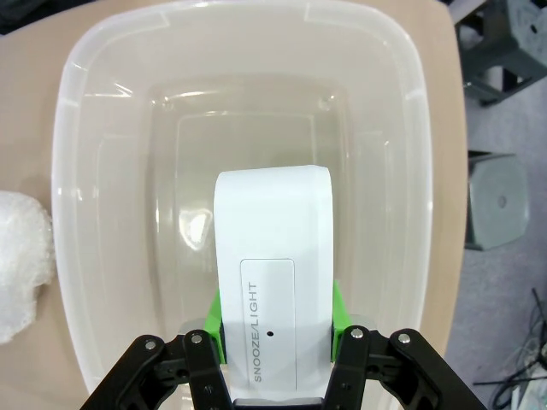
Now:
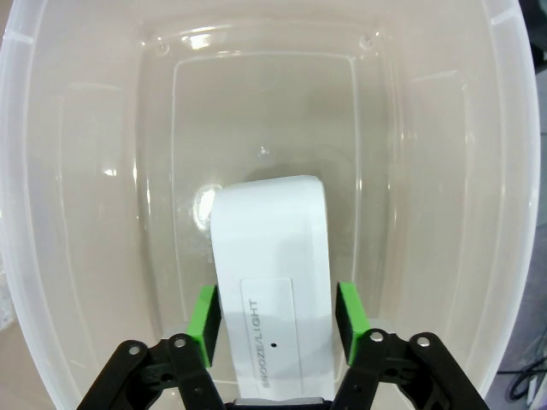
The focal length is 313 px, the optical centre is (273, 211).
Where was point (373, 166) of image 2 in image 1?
hidden
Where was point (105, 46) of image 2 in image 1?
[127, 106]
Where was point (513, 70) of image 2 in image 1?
[413, 137]
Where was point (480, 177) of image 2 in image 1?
[393, 209]
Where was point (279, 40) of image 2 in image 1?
[257, 103]
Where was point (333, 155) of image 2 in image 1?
hidden
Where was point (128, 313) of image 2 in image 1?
[140, 311]
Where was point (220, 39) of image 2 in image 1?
[213, 100]
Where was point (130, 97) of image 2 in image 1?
[144, 144]
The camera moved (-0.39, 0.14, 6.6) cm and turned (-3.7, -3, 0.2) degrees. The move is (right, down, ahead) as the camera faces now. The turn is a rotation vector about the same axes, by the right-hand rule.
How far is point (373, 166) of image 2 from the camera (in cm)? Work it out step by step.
Same point in image 1: hidden, so can't triangulate
Depth: about 18.4 cm
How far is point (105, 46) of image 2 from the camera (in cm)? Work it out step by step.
Same point in image 1: (127, 106)
Lens distortion: too large to triangulate
Depth: about 14.0 cm
